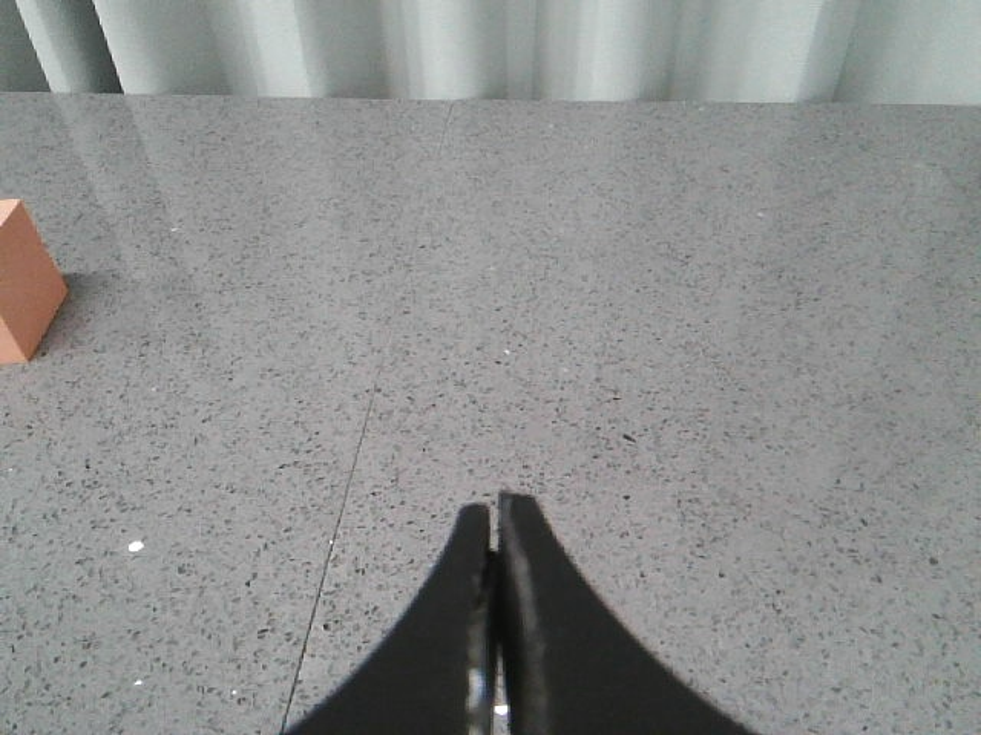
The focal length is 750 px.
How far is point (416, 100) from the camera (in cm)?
64.5
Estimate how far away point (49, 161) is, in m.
0.549
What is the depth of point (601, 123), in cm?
58.5
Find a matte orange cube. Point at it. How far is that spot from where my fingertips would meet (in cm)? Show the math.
Where the fingertips would meet: at (504, 556), depth: about 11.7 cm
Matte orange cube: at (32, 284), depth: about 40.0 cm
Ahead = object depth - fingertip depth = 40.0 - 11.7 = 28.3 cm
Right of the fingertips: about -24.0 cm
Down from the fingertips: about -6.6 cm
Total distance = sqrt(ahead^2 + right^2 + down^2) = sqrt(28.3^2 + (-24.0)^2 + (-6.6)^2) = 37.7 cm
